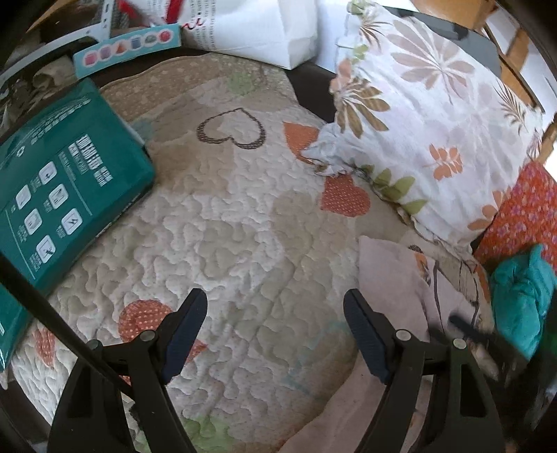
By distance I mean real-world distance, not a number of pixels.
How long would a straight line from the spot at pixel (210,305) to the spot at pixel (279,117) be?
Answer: It comes to 341 millimetres.
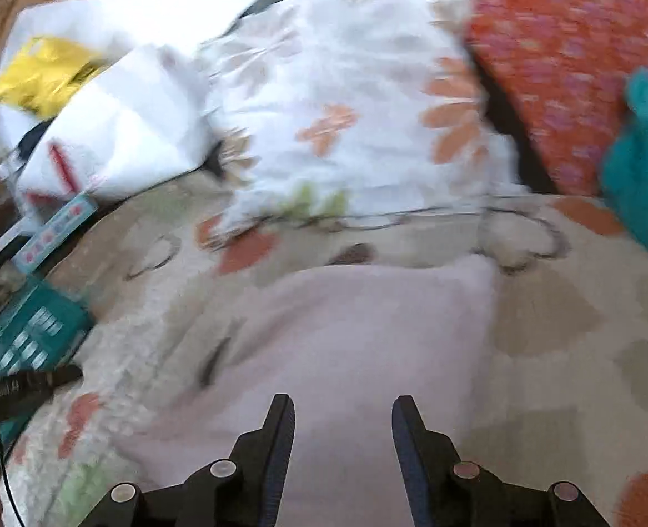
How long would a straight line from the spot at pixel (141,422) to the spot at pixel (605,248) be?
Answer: It comes to 522 millimetres.
